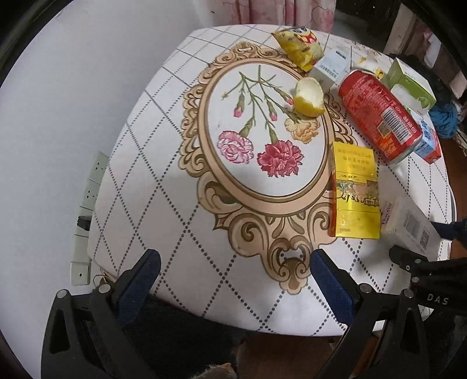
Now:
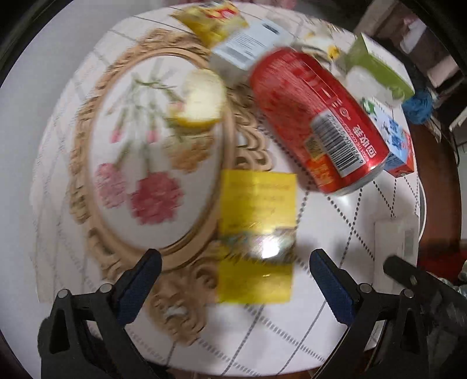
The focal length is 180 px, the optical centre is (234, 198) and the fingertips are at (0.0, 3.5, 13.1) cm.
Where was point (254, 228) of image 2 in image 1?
[355, 179]
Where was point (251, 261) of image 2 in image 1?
[356, 201]
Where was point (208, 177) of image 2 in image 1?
[319, 148]
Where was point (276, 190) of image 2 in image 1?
[364, 157]
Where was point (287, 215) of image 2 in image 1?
[372, 173]
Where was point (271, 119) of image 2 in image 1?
[354, 115]
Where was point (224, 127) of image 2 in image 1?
[324, 117]
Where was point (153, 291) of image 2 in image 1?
[276, 234]
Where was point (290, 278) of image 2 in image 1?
[378, 218]
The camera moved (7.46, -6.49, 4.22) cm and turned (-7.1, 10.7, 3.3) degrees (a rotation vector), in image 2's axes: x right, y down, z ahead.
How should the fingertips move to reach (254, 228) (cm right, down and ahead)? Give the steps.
Same point in image 1: (355, 179)
Lens distortion: large, but it mostly cancels out here
Corrected for the turn = (355, 179) rotated by (7.1, -10.7, -3.3) degrees = (311, 153)
Parallax in y = 153 - 228 = -75 px
Pixels from centre = 153 - 198 = -45 px
Depth = (focal length × move down - pixels from centre × move ahead) / parallax = (180 × (-6.49) - (-45) × 4.22) / (-75) = (-1168.2 - (-189.9)) / (-75) = -978.3 / (-75) = 13.0 cm
Right of the camera = (x - centre x) × depth / focal length = (254 - 234) × 13.0 / 180 = 1.4 cm
Down from the camera = (y - centre y) × depth / focal length = (228 - 198) × 13.0 / 180 = 2.2 cm
Offset = (right, down, depth) - fingertips = (1.4, 2.2, 13.0) - (0.0, 3.5, 13.1) = (1.4, -1.3, -0.1) cm
Between the fingers? maybe
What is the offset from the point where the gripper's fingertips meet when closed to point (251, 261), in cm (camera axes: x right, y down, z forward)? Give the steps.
Same point in image 1: (356, 201)
Lens distortion: large, but it mostly cancels out here
Corrected for the turn = (356, 201) rotated by (7.1, -10.7, -3.3) degrees = (312, 174)
Parallax in y = 174 - 261 = -87 px
Pixels from centre = 174 - 198 = -24 px
Depth = (focal length × move down - pixels from centre × move ahead) / parallax = (180 × (-6.49) - (-24) × 4.22) / (-87) = (-1168.2 - (-101.28)) / (-87) = -1066.92 / (-87) = 12.3 cm
Right of the camera ≈ 1.2 cm
Down from the camera ≈ 4.5 cm
Offset = (right, down, depth) - fingertips = (1.2, 4.5, 12.3) - (0.0, 3.5, 13.1) = (1.2, 1.0, -0.8) cm
Between the fingers? yes
